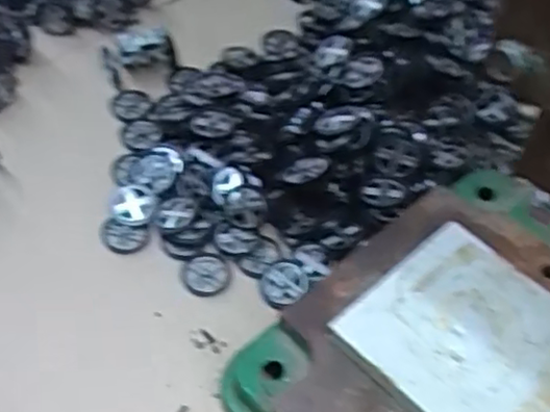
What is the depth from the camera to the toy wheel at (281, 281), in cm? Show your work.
Edge pixels: (262, 298), (304, 268)
Real size across the view ≈ 2.9 cm
Size in the image = √((304 - 262)² + (298 - 268)²) = 52 px
Focal length ≈ 700 px
Depth = focal length · real size / size in the image = 700 · 2.9 / 52 = 39.0 cm
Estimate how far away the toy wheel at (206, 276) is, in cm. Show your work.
Edge pixels: (180, 275), (231, 275)
Real size across the view ≈ 2.9 cm
Size in the image = 231 - 180 = 51 px
Depth = focal length · real size / size in the image = 700 · 2.9 / 51 = 39.8 cm
